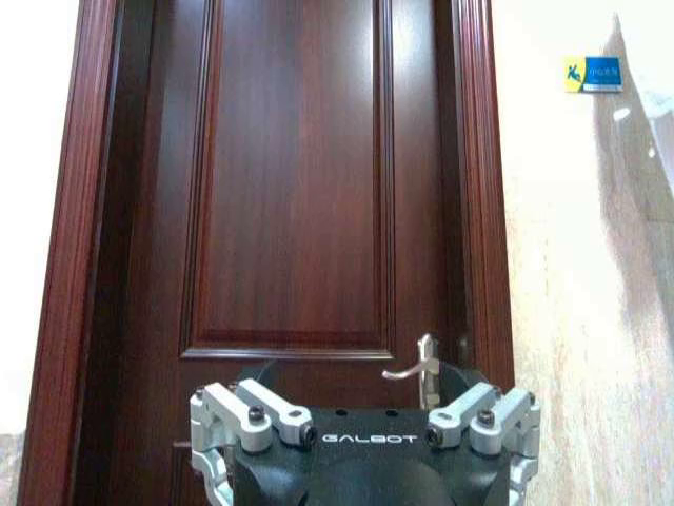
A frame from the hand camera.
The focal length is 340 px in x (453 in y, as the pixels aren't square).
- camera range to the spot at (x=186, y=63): 80.0cm
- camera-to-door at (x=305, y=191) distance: 76.3cm
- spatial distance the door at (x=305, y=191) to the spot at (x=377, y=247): 18.5cm
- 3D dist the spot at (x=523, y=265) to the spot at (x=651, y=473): 34.5cm
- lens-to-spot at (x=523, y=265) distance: 65.4cm
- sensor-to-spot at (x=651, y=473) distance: 60.7cm
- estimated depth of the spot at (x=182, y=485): 65.6cm
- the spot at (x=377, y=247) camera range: 74.8cm
